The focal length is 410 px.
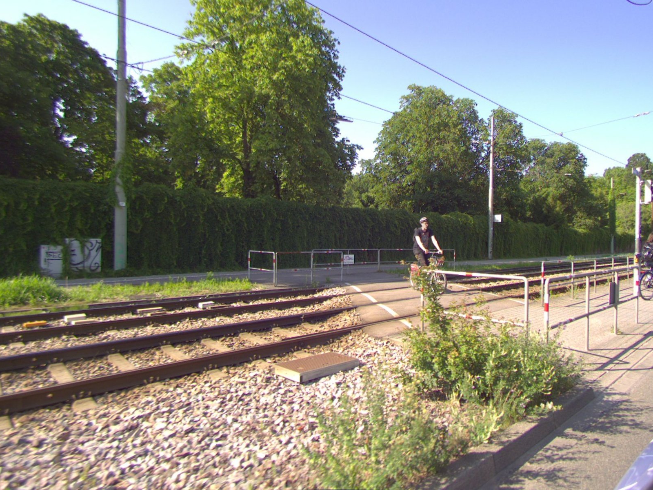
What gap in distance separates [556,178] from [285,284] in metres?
46.3

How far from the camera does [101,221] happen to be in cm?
1365

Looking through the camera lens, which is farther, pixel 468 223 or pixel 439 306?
pixel 468 223

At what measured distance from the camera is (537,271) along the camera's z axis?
70.3ft

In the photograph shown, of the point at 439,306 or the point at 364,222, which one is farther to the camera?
the point at 364,222

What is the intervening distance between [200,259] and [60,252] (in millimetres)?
4598

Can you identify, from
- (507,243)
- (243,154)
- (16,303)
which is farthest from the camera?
(507,243)

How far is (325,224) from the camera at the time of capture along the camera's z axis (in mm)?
19843

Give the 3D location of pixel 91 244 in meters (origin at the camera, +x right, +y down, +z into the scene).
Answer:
(-7.54, -0.02, 13.29)

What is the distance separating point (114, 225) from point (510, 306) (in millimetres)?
12280

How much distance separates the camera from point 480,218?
30.3 metres

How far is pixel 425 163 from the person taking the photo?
36337 mm

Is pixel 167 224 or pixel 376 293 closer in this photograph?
pixel 376 293

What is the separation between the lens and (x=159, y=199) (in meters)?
14.8

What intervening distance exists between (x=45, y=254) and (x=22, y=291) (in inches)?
178

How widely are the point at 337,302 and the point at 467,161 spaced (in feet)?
88.4

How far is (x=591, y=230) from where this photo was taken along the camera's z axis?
48.3 m

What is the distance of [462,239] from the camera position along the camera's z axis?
93.0 feet

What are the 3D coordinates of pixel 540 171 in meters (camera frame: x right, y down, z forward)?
(27.67, -9.13, 51.31)

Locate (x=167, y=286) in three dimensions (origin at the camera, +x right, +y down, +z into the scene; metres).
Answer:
(-4.24, 1.07, 11.03)

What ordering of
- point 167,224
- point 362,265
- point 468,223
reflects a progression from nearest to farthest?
point 167,224 < point 362,265 < point 468,223

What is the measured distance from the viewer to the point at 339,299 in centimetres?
985

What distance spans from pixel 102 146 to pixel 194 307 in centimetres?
1478
